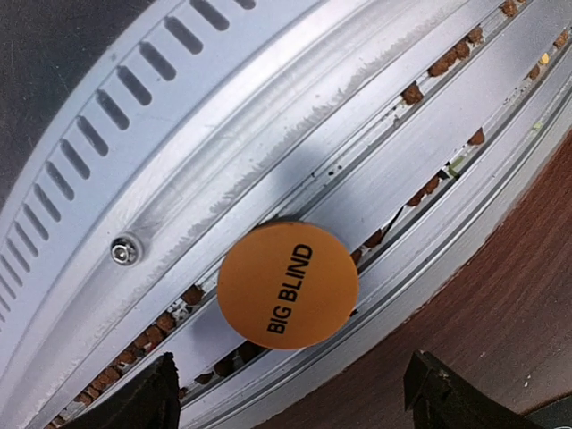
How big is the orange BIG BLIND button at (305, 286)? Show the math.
Real span ≈ 4.8 cm
Edge pixels: (218, 286), (358, 286)
Apparent span = 358 − 218 = 140 px
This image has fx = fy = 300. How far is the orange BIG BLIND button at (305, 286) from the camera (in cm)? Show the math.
Depth = focal length × real span ÷ apparent span = 300 × 4.8 ÷ 140 = 10.3 cm
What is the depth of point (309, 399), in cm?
11.8
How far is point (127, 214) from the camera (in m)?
0.09
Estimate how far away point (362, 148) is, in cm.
9.5
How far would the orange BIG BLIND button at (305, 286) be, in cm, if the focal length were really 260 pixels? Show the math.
Depth = focal length × real span ÷ apparent span = 260 × 4.8 ÷ 140 = 8.9 cm
